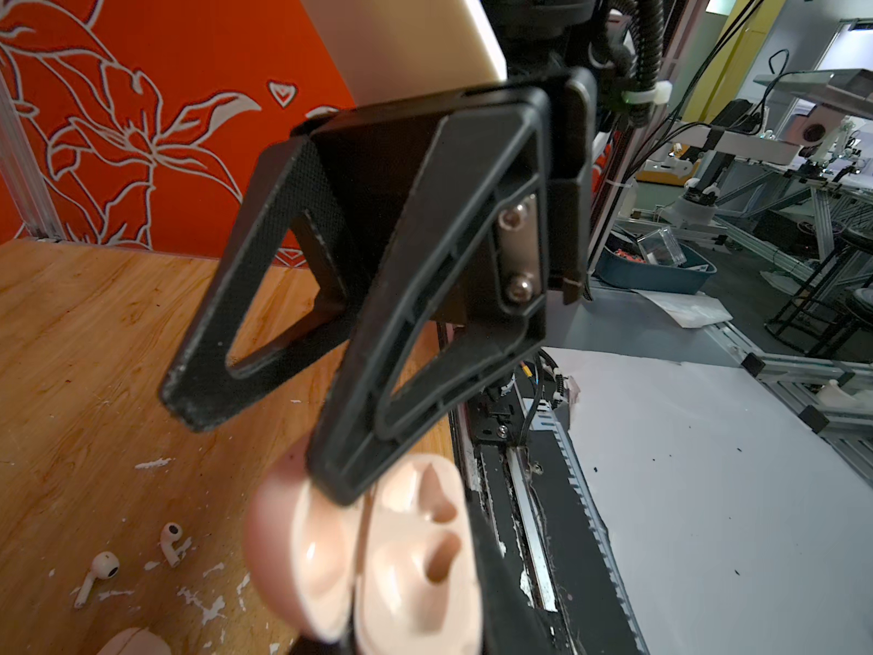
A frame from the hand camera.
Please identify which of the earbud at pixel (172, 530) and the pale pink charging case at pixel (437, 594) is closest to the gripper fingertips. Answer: the pale pink charging case
